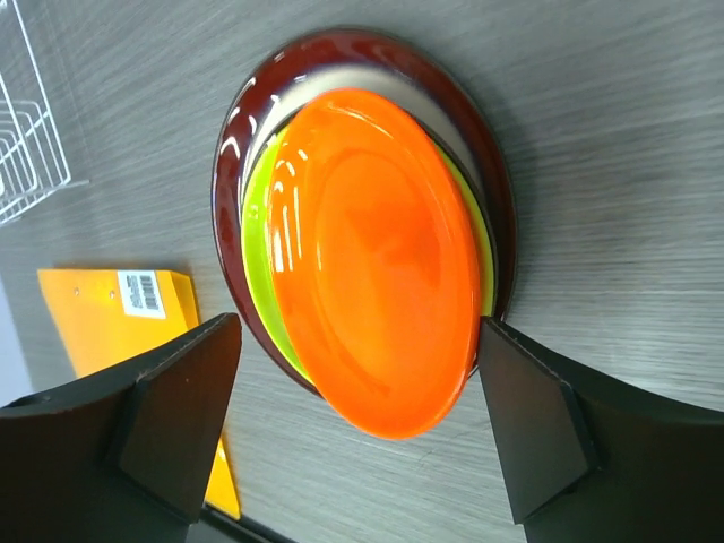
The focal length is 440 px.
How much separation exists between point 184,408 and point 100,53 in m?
0.40

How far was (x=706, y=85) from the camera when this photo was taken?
149mm

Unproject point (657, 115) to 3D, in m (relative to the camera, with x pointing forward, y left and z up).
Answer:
(0.159, -0.107, 0.056)

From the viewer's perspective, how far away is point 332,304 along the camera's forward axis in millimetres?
214

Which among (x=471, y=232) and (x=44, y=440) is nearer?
(x=44, y=440)

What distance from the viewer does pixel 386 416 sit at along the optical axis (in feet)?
0.64

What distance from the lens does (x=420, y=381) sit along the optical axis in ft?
0.60

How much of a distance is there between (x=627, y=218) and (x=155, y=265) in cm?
36.8

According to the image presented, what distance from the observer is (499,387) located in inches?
4.70

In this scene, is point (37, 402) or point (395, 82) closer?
point (37, 402)

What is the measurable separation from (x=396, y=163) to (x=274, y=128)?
0.314 feet

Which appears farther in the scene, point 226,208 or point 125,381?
point 226,208

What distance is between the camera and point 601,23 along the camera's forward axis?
16.3cm

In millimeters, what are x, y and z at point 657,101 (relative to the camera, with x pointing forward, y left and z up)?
(158, -106, 61)

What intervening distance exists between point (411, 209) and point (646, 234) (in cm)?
9.1

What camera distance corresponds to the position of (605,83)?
0.17 meters

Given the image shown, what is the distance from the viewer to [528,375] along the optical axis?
9.8 centimetres

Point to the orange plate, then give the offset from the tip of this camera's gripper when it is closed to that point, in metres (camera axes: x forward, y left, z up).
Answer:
[373,260], offset (0.046, -0.007, 0.022)
